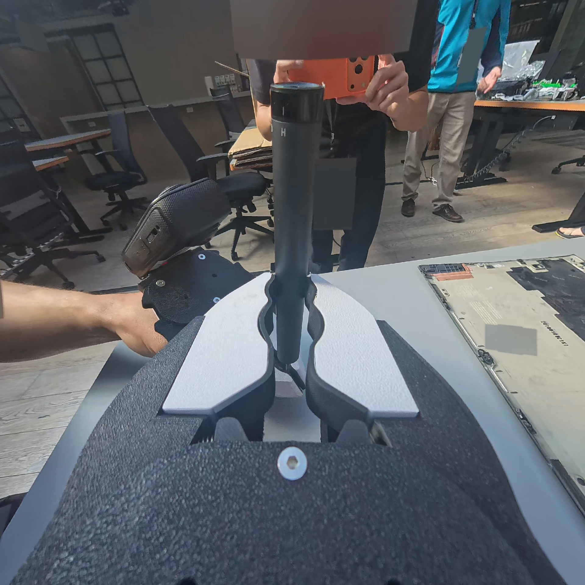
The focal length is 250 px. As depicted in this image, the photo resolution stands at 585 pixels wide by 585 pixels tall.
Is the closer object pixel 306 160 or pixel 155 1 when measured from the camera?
pixel 306 160

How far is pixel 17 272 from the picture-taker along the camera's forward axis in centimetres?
196.9

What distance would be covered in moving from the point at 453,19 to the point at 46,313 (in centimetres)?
236.2

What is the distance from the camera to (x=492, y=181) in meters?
2.57

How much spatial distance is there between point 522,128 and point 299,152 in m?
2.54

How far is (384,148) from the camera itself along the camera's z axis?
37.56 inches

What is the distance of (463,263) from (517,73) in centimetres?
264.3

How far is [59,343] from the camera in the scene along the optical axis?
224 millimetres

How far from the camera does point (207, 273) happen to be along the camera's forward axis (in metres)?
0.20

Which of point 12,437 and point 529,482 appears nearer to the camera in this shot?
point 529,482

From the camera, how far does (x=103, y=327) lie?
0.22 meters

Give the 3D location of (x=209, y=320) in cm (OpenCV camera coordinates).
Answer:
(-3.1, 1.1, 9.2)

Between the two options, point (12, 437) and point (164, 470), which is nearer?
point (164, 470)

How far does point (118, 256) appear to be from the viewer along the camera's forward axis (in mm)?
2217

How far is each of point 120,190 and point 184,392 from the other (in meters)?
3.47

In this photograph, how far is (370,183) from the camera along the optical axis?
3.304 ft

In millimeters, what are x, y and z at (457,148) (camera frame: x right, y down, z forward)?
(1300, -1130, 1930)
